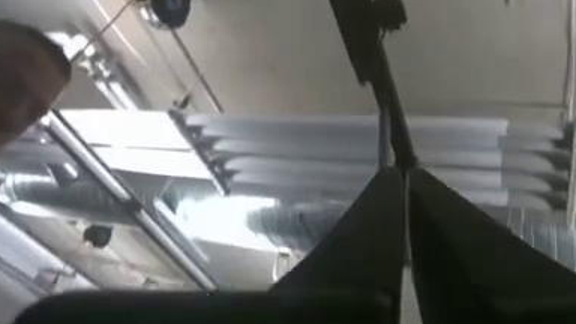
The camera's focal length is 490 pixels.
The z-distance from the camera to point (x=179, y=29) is 308.8 cm.
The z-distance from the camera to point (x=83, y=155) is 375.1 cm.
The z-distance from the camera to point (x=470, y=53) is 230.4 cm.
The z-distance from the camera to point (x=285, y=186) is 327.9 cm.
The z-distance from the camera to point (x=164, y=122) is 346.6 cm.
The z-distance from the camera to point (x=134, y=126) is 365.6 cm.
